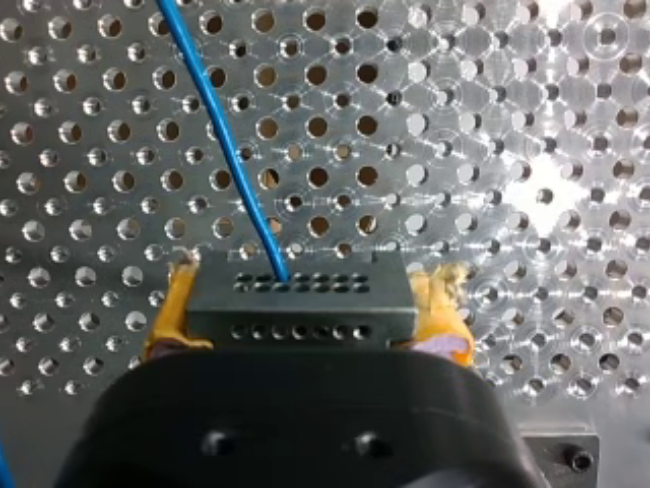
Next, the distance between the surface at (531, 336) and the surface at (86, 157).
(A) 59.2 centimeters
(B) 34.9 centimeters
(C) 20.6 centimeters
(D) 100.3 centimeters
C
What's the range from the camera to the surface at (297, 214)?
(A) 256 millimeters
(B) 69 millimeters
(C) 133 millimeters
A
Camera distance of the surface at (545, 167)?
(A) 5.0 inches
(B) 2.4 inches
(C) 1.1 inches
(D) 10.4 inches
D
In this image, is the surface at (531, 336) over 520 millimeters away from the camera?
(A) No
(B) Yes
A
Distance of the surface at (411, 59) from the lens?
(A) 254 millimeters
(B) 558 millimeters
A
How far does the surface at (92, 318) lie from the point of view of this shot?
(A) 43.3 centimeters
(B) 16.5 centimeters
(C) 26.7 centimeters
C
